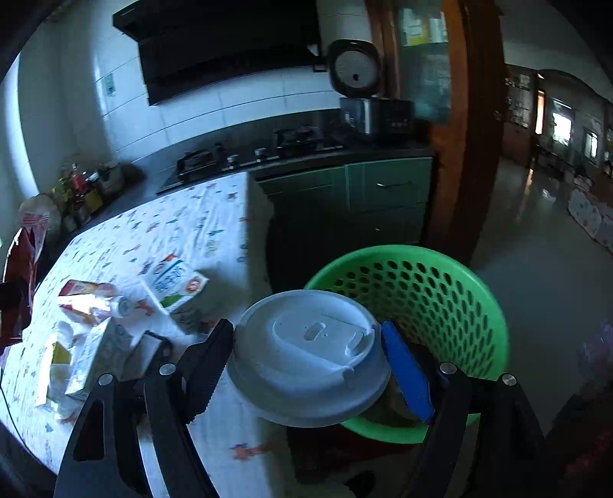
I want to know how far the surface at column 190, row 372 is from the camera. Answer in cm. 7.0 cm
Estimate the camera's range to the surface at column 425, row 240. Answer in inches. 42.4 in
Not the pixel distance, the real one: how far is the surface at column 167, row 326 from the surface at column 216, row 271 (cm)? 10.7 cm
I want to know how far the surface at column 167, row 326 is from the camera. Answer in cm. 25.4 cm
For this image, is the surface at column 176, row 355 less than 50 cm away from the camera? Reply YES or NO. YES
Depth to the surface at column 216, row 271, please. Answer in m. 0.323 m
